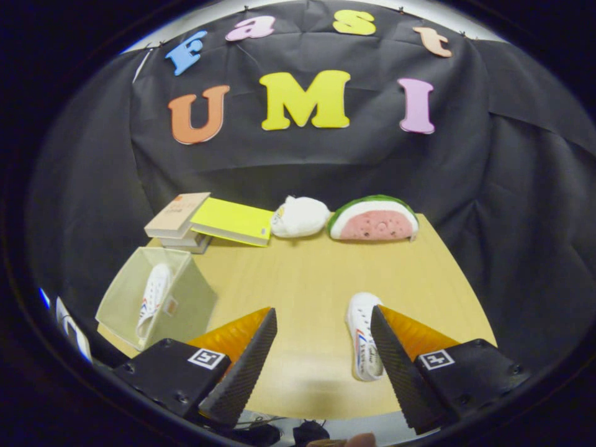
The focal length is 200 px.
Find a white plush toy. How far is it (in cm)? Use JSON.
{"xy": [300, 216], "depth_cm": 60.1}
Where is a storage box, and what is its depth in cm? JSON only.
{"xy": [182, 317], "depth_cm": 27.4}
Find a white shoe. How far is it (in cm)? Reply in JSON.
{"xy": [369, 370], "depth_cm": 22.6}
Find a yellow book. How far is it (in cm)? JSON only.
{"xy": [237, 222], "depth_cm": 59.8}
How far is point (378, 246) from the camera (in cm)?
61.5
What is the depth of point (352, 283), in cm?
47.8
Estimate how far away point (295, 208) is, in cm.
60.6
